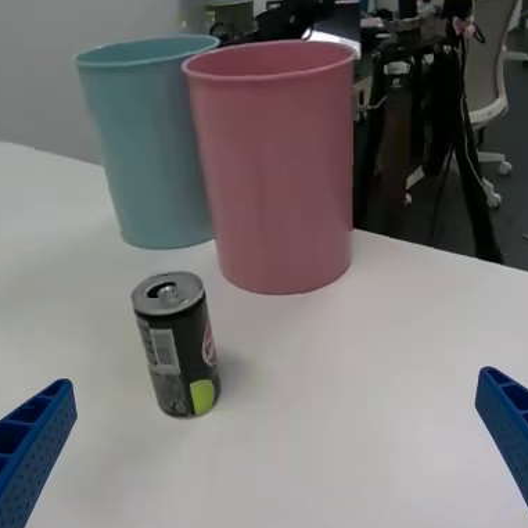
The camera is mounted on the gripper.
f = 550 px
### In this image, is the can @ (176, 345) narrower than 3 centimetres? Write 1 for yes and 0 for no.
0

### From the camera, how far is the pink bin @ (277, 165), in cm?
48.5 centimetres

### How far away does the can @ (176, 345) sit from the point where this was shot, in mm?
385 millimetres

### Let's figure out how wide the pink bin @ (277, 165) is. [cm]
14.5 centimetres

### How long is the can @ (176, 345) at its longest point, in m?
0.112 metres

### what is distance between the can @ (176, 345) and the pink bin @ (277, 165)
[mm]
187 millimetres

